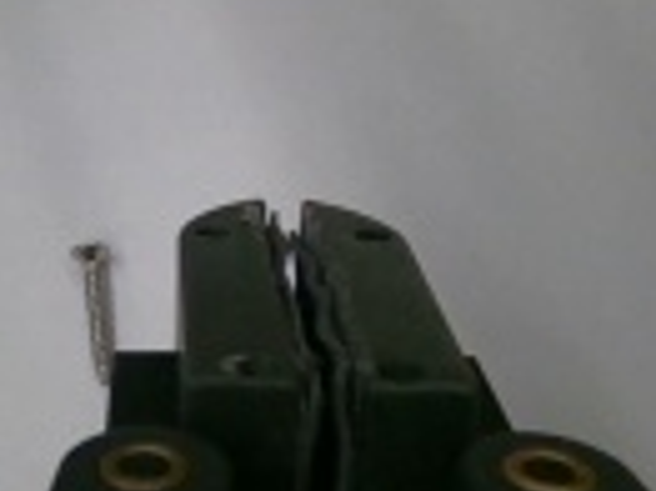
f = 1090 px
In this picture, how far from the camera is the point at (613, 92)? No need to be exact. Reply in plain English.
202mm, roughly.
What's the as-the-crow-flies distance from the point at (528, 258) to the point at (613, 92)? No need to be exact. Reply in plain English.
Estimated: 36mm.
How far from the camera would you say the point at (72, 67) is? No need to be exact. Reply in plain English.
Roughly 209mm from the viewpoint.
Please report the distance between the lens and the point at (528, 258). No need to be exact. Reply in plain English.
Maybe 190mm.
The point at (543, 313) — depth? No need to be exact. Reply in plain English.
Estimated at 185mm.
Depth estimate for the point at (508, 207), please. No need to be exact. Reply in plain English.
Roughly 193mm from the viewpoint.
